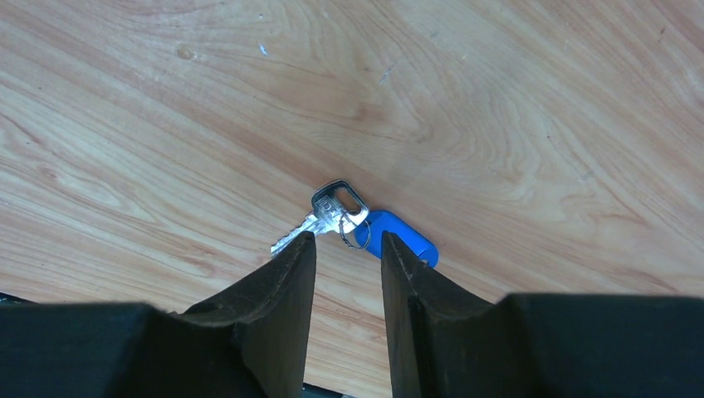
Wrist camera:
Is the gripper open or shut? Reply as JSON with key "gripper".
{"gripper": "open"}
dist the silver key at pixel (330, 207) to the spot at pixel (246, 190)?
1.5 in.
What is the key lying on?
The key is lying on a wooden surface.
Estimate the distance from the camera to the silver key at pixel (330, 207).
6.2 in.
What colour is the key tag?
Bright blue
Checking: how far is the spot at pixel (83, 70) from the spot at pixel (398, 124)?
4.6 in.
